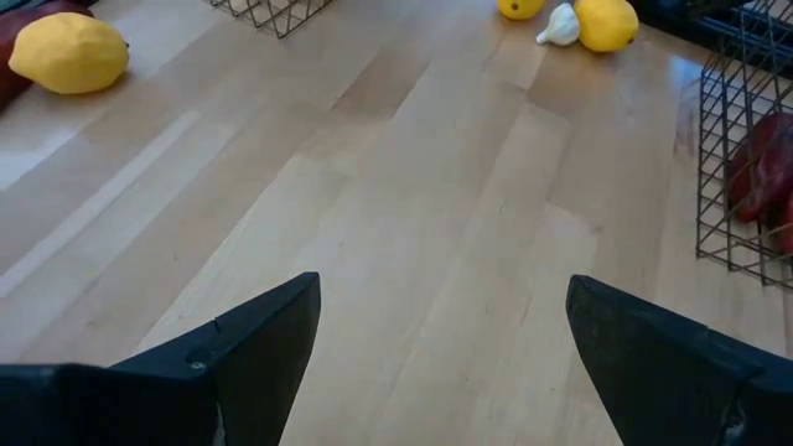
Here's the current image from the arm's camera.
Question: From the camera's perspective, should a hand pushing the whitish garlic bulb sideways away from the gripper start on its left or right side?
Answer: left

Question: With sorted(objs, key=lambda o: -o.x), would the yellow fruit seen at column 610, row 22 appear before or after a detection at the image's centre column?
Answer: before

